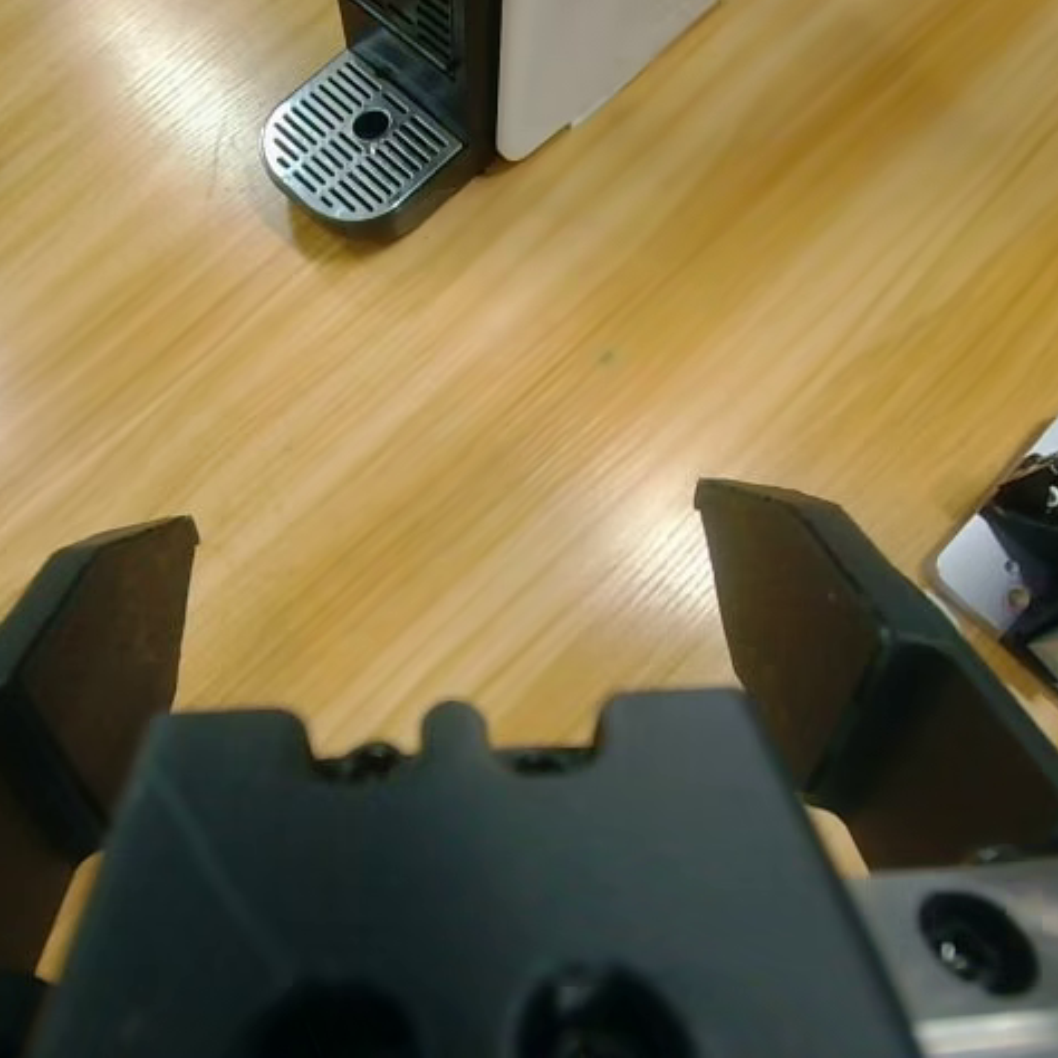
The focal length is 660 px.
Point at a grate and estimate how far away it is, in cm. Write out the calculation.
Location: (353, 148)
Opposite edges: (294, 198), (404, 97)
Apparent size = √((404 − 294)² + (198 − 97)²) = 149 px
Actual size ≈ 7.5 cm
Distance from the camera = focal length × actual size / apparent size = 660 × 7.5 / 149 = 33.2 cm
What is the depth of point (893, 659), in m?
0.073
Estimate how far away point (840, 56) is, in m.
0.351
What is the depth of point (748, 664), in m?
0.105
